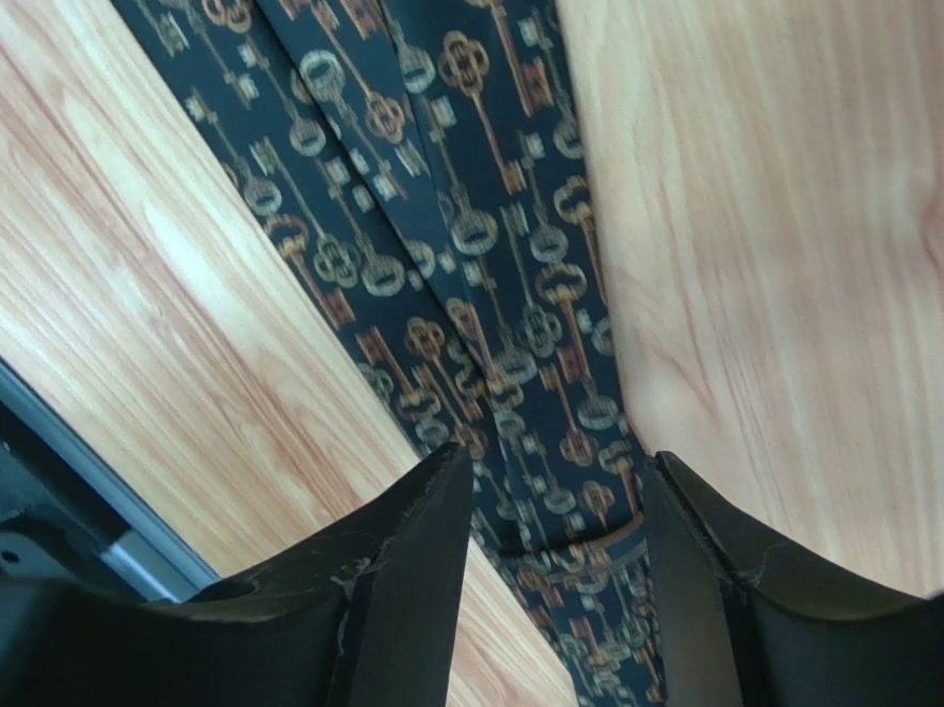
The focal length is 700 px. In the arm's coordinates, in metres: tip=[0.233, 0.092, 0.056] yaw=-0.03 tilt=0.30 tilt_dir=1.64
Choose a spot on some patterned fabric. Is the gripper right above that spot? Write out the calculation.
Patterned fabric: pixel (381, 111)
Spot straight below the gripper: (561, 367)
Offset right in the image ≈ -0.038 m
Offset up in the image ≈ 0.064 m
Image right, in the arm's axes = (cos(yaw), sin(yaw)) = (cos(-0.03), sin(-0.03)) = (1.000, -0.030)
Image up, in the arm's axes = (-sin(yaw), cos(yaw)) = (0.030, 1.000)
Move = offset right × image right + offset up × image up = -0.038 × (1.000, -0.030) + 0.064 × (0.030, 1.000) = (-0.036, 0.065) m
Target = tip + move = (0.233, 0.092) + (-0.036, 0.065) = (0.197, 0.157) m
Distance to move = √((-0.036)² + 0.065²) = 0.074 m
Lined up (within 0.02 m)? 0.074 ≥ 0.02, so no
